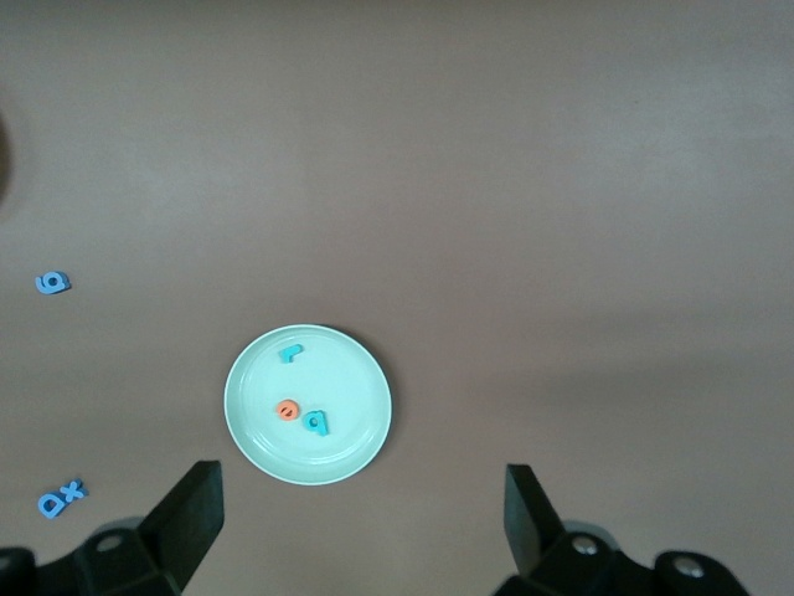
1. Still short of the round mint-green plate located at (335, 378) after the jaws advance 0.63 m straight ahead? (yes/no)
no
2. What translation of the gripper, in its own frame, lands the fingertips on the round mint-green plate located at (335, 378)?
0.063 m left, 0.082 m down and 0.408 m forward
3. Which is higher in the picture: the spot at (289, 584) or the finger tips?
the finger tips
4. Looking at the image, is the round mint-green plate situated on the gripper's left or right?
left
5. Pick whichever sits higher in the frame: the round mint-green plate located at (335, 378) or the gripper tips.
the round mint-green plate located at (335, 378)
